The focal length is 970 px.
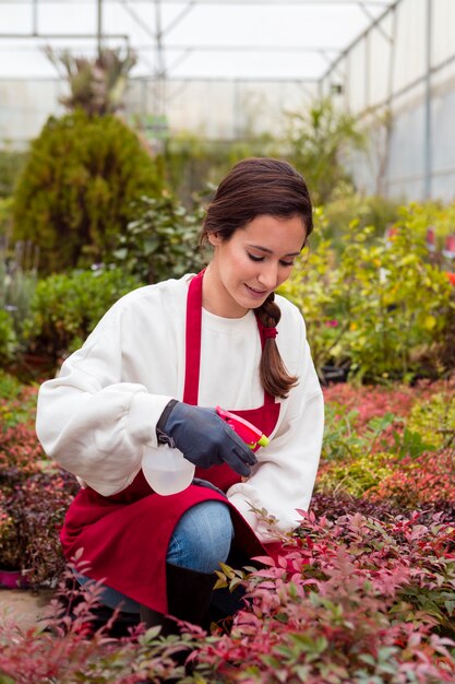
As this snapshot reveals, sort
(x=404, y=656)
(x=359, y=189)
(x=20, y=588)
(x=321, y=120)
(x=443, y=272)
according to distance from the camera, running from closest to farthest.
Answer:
1. (x=404, y=656)
2. (x=20, y=588)
3. (x=443, y=272)
4. (x=321, y=120)
5. (x=359, y=189)

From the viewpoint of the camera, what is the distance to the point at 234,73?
2289 cm

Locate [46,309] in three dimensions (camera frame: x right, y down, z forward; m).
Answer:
(-0.98, -0.17, 5.24)

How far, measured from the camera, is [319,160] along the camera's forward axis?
14.6 meters

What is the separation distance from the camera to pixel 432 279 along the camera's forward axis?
484cm

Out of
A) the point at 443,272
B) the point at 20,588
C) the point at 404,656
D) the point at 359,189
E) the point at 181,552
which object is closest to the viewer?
the point at 404,656

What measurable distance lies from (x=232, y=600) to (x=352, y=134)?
43.2ft

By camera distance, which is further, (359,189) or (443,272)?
(359,189)

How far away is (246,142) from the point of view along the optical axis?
75.1 ft

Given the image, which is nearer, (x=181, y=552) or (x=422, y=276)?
(x=181, y=552)

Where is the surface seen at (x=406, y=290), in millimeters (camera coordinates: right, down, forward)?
(891, -258, 4812)

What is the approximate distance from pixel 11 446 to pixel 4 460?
0.40 ft

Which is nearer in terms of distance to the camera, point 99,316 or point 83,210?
point 99,316

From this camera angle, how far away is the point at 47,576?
2832mm

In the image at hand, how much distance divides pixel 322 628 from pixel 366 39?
19.9m

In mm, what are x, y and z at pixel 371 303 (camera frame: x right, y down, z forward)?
(749, -201, 5027)

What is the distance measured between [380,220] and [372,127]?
5.27m

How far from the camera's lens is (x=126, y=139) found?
21.6 ft

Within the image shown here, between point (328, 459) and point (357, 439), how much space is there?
13 centimetres

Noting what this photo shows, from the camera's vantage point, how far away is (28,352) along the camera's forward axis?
5.43 meters

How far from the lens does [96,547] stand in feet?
7.10

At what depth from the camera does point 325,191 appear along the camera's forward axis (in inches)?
611

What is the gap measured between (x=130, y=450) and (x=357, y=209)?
11945 millimetres
